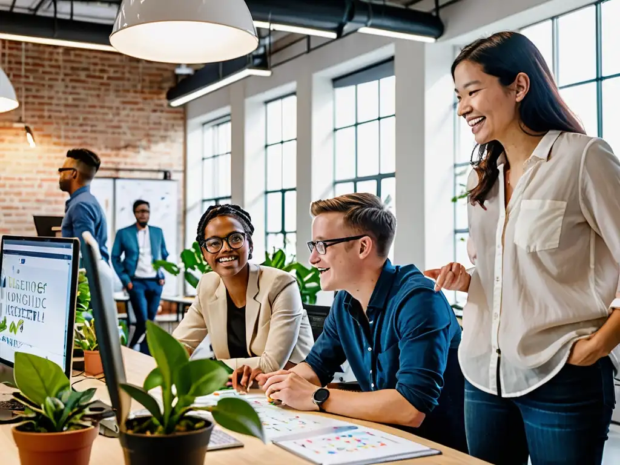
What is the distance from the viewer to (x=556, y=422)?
5.08 feet

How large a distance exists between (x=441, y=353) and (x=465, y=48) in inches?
30.5

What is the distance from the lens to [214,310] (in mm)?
2803

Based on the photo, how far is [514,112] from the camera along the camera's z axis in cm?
169

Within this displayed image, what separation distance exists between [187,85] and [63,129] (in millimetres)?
1877

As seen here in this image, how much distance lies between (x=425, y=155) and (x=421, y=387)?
461 centimetres

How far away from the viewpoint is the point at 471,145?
6.30 meters

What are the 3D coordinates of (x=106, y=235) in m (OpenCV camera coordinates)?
(-1.35, 0.02, 4.72)

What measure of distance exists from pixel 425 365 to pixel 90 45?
5.08 meters

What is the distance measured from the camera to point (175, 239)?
10609 millimetres

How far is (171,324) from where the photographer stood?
32.4 feet

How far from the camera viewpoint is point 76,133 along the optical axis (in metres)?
9.97

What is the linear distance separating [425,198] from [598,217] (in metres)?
4.71

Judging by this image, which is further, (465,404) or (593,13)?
(593,13)

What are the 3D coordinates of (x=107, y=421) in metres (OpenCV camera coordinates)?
(-0.47, 0.44, 1.65)

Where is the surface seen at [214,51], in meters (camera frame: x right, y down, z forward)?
(-0.32, -0.61, 2.39)

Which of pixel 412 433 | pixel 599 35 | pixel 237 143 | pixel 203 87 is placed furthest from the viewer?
pixel 237 143

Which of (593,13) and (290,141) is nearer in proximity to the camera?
(593,13)

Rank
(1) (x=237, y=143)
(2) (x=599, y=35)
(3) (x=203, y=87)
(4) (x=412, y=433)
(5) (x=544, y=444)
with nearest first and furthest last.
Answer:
(5) (x=544, y=444), (4) (x=412, y=433), (2) (x=599, y=35), (3) (x=203, y=87), (1) (x=237, y=143)

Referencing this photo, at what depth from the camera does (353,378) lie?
2.70 m

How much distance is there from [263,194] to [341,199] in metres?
7.31

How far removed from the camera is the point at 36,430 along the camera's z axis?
1.13m

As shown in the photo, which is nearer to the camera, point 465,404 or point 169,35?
point 465,404
